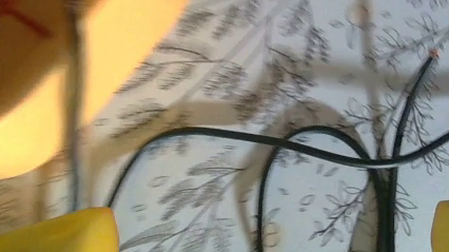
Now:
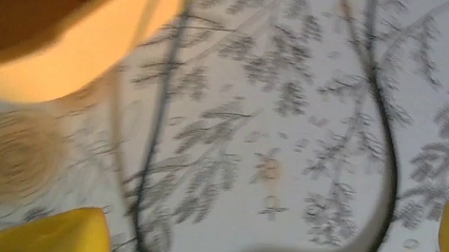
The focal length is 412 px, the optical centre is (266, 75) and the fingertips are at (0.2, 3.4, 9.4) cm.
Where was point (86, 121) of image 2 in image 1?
[68, 188]
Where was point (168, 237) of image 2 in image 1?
out of view
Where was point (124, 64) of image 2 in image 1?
[103, 117]
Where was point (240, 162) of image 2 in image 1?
[235, 228]
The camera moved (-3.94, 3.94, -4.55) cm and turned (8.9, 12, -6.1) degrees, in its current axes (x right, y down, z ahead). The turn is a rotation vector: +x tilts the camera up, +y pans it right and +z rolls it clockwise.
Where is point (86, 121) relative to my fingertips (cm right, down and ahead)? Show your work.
Same point in image 1: (68, 188)
Lens distortion: small
Corrected for the turn = (68, 188) rotated by (-8.9, -12, 6.1) degrees = (-87, 251)
Shift in x = -87 − 86 = -173 px
Pixels from centre = -87 − 266 = -353 px
Depth = (focal length × move right − pixels from centre × move ahead) ÷ shift = (412 × (-3.94) − (-353) × (-4.55)) ÷ (-173) = (-1623.28 − 1606.15) ÷ (-173) = -3229.43 ÷ (-173) = 18.7 cm
Right of the camera = (x − centre x) × depth ÷ focal length = (86 − 266) × 18.7 ÷ 412 = -8.2 cm
Down from the camera = (y − centre y) × depth ÷ focal length = (121 − 75) × 18.7 ÷ 412 = 2.1 cm
Offset = (right, down, depth) − fingertips = (-8.2, 2.1, 18.7) − (0.2, 3.4, 9.4) = (-8.4, -1.3, 9.3) cm
Between the fingers? no
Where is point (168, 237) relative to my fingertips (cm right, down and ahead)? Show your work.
Same point in image 1: out of view, so can't triangulate
Depth by eye ≈ 17.1 cm
Right of the camera = (x − centre x) × depth ÷ focal length = (168 − 266) × 17.1 ÷ 412 = -4.1 cm
Down from the camera = (y − centre y) × depth ÷ focal length = (237 − 75) × 17.1 ÷ 412 = 6.7 cm
Offset = (right, down, depth) − fingertips = (-4.1, 6.7, 17.1) − (0.2, 3.4, 9.4) = (-4.3, 3.3, 7.7) cm
Between the fingers? no
